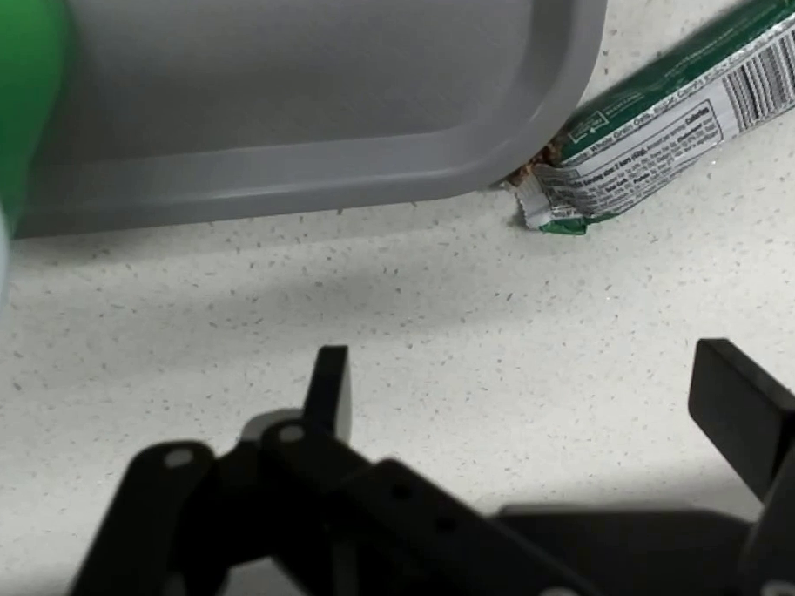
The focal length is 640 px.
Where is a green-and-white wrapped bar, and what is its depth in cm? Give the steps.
Position in the image: (683, 120)
Edges: (659, 56), (715, 147)
Size in pixels = sqrt((715 - 659)**2 + (147 - 56)**2) = 107 px
Real size ~ 3.9 cm
Depth = focal length * real size / size in pixels = 640 * 3.9 / 107 = 23.3 cm
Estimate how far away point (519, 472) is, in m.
0.377
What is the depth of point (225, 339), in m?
0.287
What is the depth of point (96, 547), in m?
0.086
